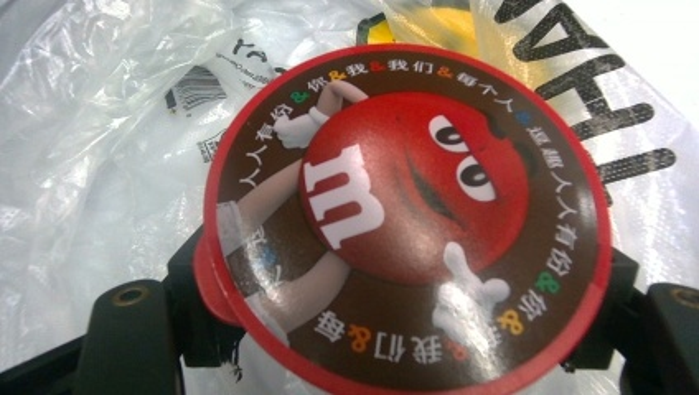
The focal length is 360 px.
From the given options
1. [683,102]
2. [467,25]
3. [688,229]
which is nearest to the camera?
[688,229]

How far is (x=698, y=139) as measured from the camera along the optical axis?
10.5 centimetres

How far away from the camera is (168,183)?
138 mm

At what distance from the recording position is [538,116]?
0.06 metres

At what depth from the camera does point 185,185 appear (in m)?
0.14

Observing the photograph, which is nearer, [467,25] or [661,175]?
[661,175]

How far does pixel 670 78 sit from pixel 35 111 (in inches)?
11.41

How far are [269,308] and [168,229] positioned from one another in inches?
3.97

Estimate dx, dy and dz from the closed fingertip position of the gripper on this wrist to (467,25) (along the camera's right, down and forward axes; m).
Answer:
(0.043, -0.081, 0.043)

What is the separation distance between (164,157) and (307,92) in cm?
10.8

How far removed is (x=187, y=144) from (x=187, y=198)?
0.094 ft

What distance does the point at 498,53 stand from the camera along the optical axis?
0.429ft

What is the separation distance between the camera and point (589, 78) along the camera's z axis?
0.375ft

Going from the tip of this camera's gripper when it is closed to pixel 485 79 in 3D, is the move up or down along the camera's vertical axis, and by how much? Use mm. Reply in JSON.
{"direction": "up", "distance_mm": 27}

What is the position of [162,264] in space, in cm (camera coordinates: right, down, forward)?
(-6.7, 2.4, 12.9)

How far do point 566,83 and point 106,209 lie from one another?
0.17 m

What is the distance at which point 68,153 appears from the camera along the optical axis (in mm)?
118

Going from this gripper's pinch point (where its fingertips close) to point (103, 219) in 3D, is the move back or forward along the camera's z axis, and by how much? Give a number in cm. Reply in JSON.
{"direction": "forward", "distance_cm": 2.2}

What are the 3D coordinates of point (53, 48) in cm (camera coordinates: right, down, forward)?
(-10.8, -5.4, 13.0)

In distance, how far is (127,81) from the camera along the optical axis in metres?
0.14

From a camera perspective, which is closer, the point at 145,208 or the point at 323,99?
the point at 323,99

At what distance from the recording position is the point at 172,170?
5.59 inches

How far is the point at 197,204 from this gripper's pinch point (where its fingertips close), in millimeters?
69

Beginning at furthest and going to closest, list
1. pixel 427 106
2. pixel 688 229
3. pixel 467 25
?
pixel 467 25, pixel 688 229, pixel 427 106

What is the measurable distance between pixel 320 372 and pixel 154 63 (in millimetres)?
142

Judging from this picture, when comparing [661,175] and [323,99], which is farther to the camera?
[661,175]

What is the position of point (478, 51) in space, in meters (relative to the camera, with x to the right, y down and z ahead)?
(0.051, -0.057, 0.140)
